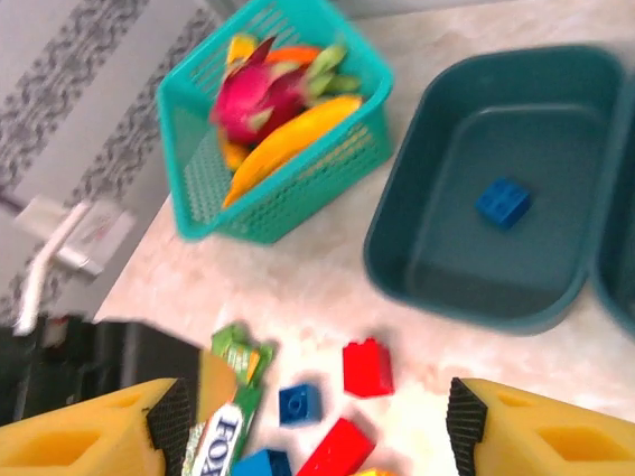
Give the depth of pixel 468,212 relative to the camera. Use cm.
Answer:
40.5 cm.
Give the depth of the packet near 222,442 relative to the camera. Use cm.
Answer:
40.5 cm.
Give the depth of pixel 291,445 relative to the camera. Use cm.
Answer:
39.3 cm.
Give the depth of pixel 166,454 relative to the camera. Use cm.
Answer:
8.1 cm.
